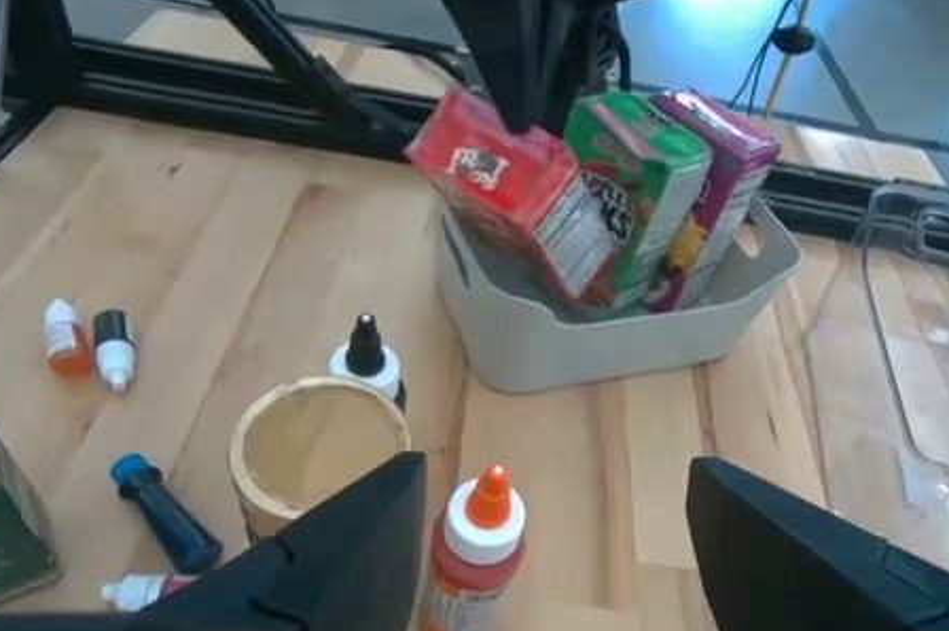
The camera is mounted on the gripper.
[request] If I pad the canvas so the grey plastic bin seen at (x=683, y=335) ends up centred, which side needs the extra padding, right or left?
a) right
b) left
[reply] a
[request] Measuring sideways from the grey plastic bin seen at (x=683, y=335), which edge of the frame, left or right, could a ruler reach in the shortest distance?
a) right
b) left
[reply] a
